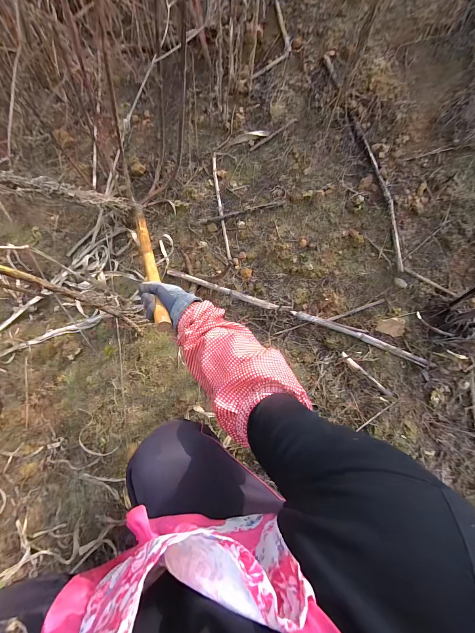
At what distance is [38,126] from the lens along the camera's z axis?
36.21 inches

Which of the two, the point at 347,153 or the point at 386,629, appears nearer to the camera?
the point at 386,629

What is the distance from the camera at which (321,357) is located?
793 millimetres

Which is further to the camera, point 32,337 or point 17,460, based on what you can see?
point 32,337

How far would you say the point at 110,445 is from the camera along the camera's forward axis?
69.1 centimetres

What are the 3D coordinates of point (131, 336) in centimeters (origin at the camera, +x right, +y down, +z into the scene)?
(-29.7, 5.6, 75.9)

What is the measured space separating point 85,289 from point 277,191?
66.3cm

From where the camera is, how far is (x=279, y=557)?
180 millimetres

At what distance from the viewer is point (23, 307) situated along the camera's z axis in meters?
0.81

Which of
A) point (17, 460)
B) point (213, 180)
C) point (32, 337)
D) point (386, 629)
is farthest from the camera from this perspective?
point (213, 180)

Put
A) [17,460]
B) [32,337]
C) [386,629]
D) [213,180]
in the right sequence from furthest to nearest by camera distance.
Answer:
[213,180] → [32,337] → [17,460] → [386,629]

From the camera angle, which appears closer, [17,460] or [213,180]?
[17,460]

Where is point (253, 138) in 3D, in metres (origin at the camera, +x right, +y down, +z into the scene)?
(0.048, -0.546, 0.836)

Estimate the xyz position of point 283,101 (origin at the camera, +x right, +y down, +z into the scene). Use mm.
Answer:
(136, -640, 810)

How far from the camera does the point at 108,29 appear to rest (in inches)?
34.98

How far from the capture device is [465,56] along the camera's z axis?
0.70 meters

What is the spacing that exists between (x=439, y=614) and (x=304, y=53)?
1.10 metres

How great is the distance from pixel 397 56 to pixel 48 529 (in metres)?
1.48

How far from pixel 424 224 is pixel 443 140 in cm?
22.4

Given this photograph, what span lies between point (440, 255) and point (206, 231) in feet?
2.21

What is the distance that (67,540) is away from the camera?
0.62 m

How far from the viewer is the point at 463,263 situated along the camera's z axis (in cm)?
73.6

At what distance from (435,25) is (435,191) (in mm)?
408
